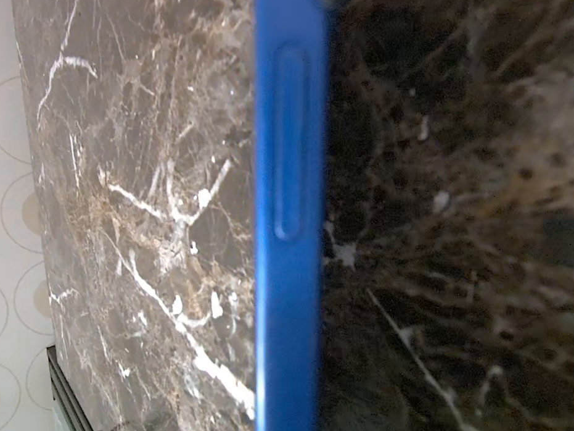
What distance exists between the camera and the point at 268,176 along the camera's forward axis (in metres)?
0.06

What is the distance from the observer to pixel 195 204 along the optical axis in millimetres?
165

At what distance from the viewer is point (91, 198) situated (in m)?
0.29

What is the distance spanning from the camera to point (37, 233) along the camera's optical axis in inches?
21.99

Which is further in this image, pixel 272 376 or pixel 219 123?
pixel 219 123

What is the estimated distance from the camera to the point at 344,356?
105 mm

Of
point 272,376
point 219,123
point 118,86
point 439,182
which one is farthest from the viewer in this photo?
point 118,86

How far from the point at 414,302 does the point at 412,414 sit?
0.02 metres

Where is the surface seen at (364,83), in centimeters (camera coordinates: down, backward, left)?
(-2.7, -9.4, -1.7)

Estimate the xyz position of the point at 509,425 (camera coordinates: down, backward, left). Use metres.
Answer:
(0.036, -0.073, -0.041)

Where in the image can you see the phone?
(287,205)

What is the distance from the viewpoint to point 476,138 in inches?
2.94

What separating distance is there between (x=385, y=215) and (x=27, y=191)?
58.4cm

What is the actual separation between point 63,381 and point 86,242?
0.884 feet

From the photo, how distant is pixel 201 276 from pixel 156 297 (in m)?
0.06

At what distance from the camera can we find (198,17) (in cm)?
15.0

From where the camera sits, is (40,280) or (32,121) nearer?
(32,121)

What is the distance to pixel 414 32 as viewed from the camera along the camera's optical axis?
3.29 inches
